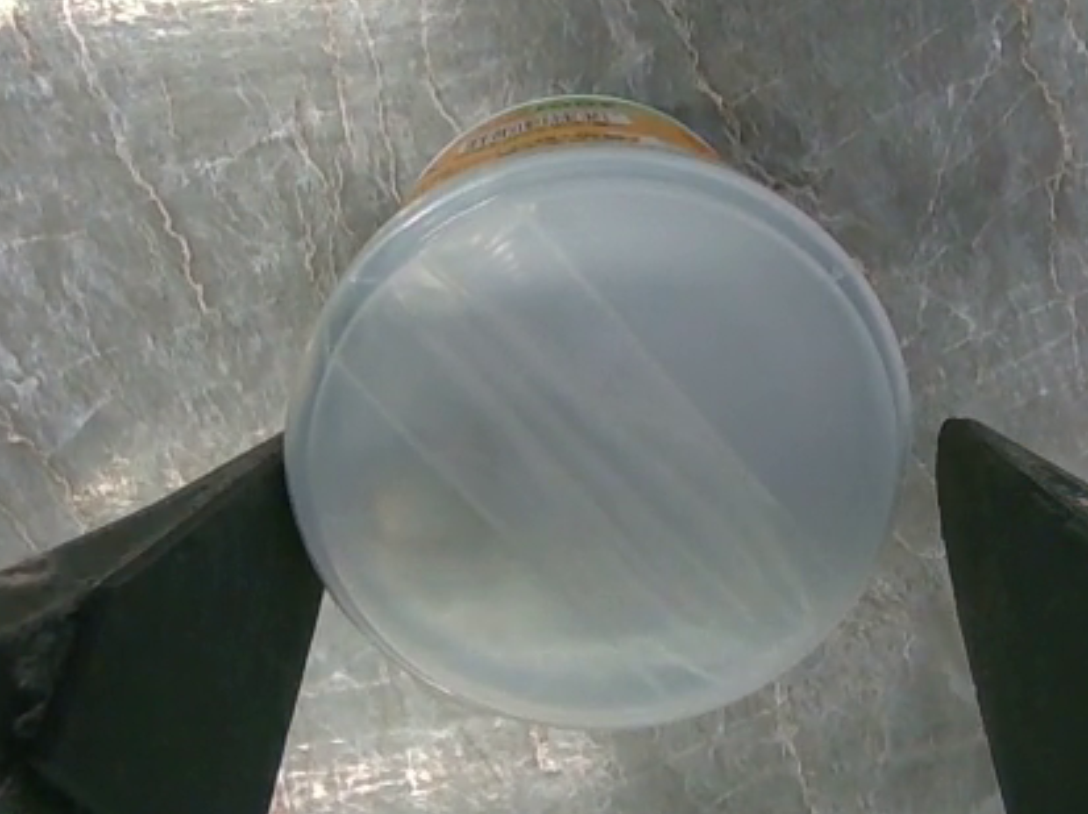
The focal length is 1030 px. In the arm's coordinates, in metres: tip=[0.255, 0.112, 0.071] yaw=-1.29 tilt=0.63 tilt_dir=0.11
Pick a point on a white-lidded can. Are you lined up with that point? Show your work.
White-lidded can: pixel (599, 422)
Where the gripper would land if lowered vertically: (632, 446)
Error right in the image ~ -0.008 m
Error up in the image ~ 0.014 m
Image right, in the arm's axes = (cos(yaw), sin(yaw)) = (cos(-1.29), sin(-1.29)) = (0.277, -0.961)
Image up, in the arm's axes = (-sin(yaw), cos(yaw)) = (0.961, 0.277)
Move = error right * image right + error up * image up = -0.008 * (0.277, -0.961) + 0.014 * (0.961, 0.277) = (0.011, 0.012) m
Goal = tip + move = (0.255, 0.112) + (0.011, 0.012) = (0.266, 0.124) m
Length of the move = sqrt(0.011**2 + 0.012**2) = 0.016 m
Lined up (within 0.02 m)? 0.016 < 0.02, so yes
